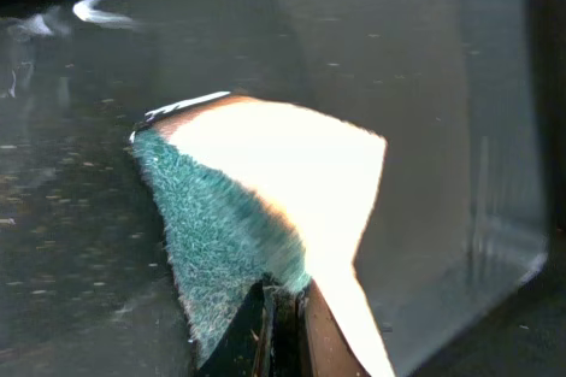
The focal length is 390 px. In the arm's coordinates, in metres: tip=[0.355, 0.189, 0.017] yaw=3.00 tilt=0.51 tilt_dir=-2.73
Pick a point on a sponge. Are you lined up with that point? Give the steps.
Sponge: pixel (264, 184)
Where the gripper would land: (247, 257)
Offset right in the picture ≈ 0.003 m
Offset up in the picture ≈ 0.025 m
Picture right, in the arm's axes = (cos(yaw), sin(yaw)) = (cos(3.00), sin(3.00)) = (-0.990, 0.141)
Picture up, in the arm's axes = (-sin(yaw), cos(yaw)) = (-0.141, -0.990)
Move = offset right × picture right + offset up × picture up = 0.003 × (-0.990, 0.141) + 0.025 × (-0.141, -0.990) = (-0.006, -0.024) m
Goal = tip + move = (0.355, 0.189) + (-0.006, -0.024) = (0.349, 0.165) m
Length of the move = √((-0.006)² + (-0.024)²) = 0.025 m
Lined up (within 0.02 m)? 0.025 ≥ 0.02, so no
